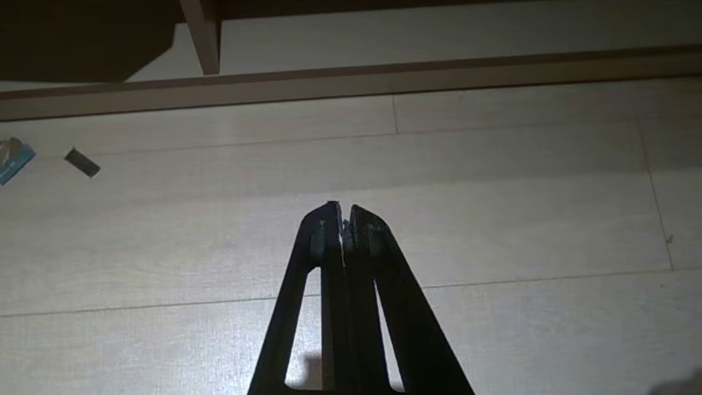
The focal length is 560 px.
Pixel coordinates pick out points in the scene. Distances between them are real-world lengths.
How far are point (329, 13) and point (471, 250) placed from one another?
12.90 inches

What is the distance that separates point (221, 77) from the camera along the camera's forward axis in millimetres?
650

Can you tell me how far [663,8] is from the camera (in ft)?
2.335

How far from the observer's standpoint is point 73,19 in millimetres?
649

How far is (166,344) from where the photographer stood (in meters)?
0.609

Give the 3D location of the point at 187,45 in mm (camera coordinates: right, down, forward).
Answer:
(-192, -176, 650)

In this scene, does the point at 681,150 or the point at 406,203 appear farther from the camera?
the point at 681,150

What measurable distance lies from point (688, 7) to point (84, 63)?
2.336ft

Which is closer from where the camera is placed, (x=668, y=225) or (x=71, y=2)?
(x=71, y=2)

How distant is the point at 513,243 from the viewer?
68.7 centimetres

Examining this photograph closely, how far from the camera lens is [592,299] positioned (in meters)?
0.673

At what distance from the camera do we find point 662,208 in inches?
28.27

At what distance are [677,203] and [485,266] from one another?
25.5 cm

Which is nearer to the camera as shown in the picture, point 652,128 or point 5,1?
point 5,1

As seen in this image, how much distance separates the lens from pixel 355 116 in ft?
2.373

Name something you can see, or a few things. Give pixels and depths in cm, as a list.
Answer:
- shelf divider (190, 2): 53.1 cm

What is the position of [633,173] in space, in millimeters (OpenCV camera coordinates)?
(347, -27, 730)

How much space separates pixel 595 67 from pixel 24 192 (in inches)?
28.29
